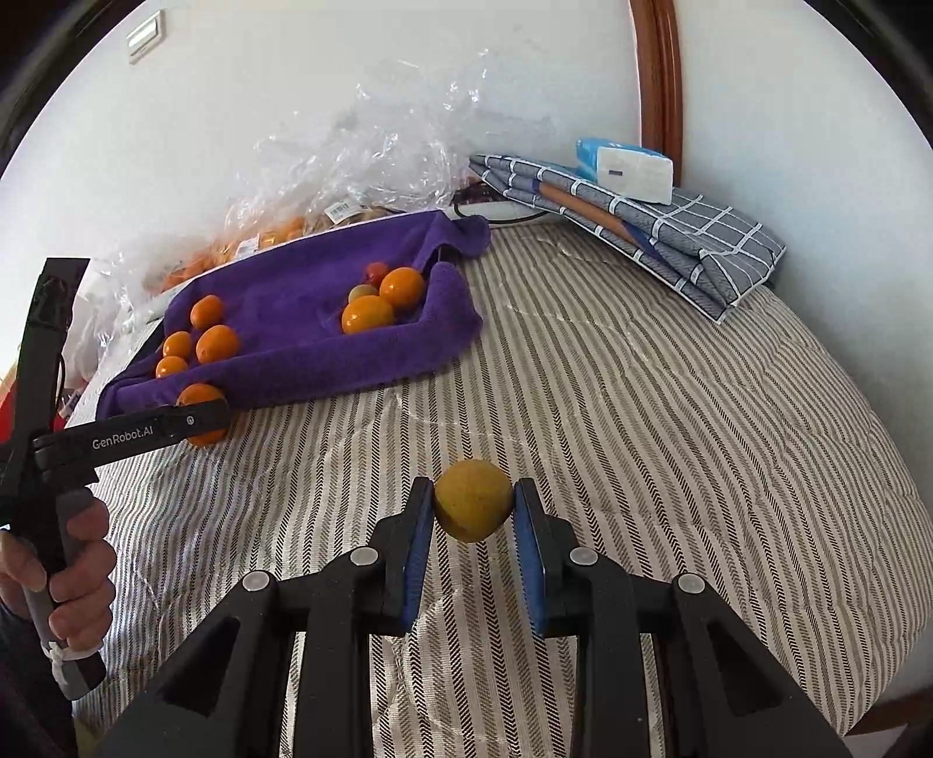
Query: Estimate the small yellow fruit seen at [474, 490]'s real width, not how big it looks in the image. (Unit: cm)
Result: ~2.4 centimetres
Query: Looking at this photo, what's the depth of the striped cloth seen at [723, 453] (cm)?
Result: ~15.1 centimetres
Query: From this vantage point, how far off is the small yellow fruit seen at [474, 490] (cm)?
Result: ~10.7 centimetres
